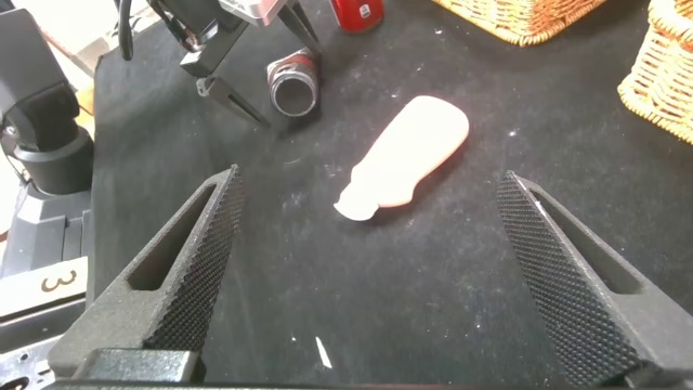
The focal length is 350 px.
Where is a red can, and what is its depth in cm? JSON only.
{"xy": [360, 17], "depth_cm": 39.6}
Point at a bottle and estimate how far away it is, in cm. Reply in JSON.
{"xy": [422, 137], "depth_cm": 26.9}
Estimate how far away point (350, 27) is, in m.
0.406
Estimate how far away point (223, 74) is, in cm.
46.6
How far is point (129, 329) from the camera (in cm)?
7.1
